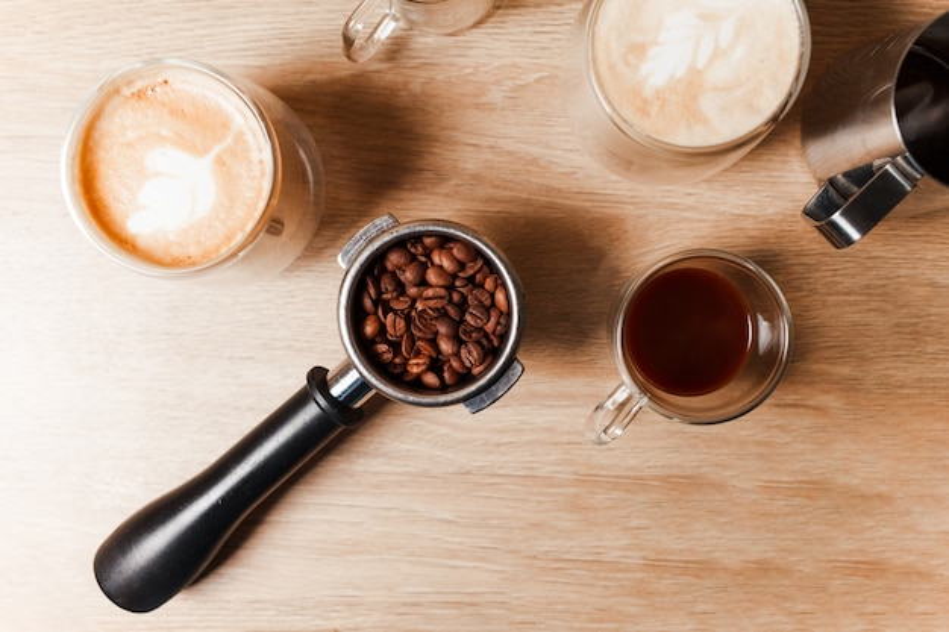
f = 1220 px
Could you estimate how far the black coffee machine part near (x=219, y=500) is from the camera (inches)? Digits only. 19
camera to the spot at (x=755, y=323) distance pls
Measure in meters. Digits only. 0.49
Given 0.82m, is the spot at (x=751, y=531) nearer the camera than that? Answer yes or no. Yes.
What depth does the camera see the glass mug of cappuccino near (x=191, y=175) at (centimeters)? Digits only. 46
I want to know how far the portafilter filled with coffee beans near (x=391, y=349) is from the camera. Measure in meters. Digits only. 0.45
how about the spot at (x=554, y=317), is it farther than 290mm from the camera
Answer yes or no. Yes.
